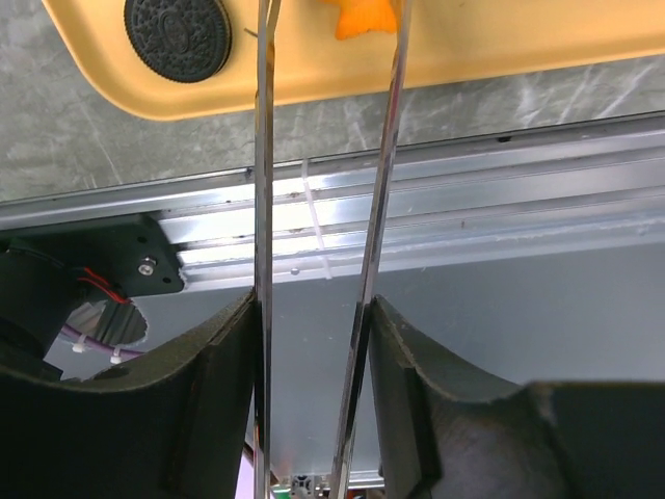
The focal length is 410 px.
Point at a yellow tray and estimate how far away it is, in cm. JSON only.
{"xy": [462, 38], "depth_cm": 19.4}
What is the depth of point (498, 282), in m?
0.31
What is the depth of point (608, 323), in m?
0.34
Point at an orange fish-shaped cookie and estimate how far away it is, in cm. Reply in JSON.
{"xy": [361, 16], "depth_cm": 18.0}
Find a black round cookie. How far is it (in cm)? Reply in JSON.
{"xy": [181, 36], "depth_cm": 18.2}
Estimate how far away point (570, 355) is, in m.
0.38
